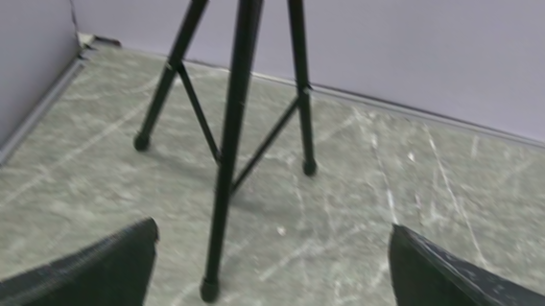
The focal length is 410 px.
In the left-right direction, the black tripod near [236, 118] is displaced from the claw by 36 mm left.
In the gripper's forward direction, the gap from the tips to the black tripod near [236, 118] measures 156 mm.
